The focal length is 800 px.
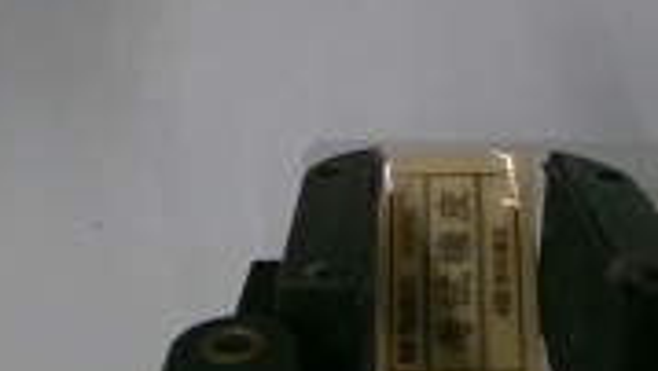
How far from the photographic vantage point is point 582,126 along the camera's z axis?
0.16m

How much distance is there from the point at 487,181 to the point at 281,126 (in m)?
0.07

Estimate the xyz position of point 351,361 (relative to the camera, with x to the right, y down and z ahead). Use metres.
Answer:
(0.002, 0.015, 0.068)

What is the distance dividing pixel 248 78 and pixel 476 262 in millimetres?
89

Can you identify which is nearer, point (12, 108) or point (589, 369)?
point (589, 369)

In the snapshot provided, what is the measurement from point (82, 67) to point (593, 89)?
10.8 cm

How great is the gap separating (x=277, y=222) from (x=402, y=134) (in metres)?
0.03

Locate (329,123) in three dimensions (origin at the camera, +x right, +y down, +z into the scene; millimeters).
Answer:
(0, -13, 165)

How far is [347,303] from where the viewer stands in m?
0.07

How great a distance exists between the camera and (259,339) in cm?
6.5

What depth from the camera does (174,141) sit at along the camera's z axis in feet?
0.55

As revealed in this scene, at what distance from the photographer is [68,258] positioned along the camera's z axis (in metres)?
0.16

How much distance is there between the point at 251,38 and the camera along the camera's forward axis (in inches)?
6.82

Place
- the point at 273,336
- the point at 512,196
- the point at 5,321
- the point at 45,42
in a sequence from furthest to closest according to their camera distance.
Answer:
the point at 45,42 → the point at 5,321 → the point at 512,196 → the point at 273,336

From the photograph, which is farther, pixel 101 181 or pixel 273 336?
pixel 101 181

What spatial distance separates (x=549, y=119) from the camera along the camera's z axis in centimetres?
16.1

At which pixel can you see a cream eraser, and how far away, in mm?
(457,269), 95 mm

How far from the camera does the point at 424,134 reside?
0.16 m
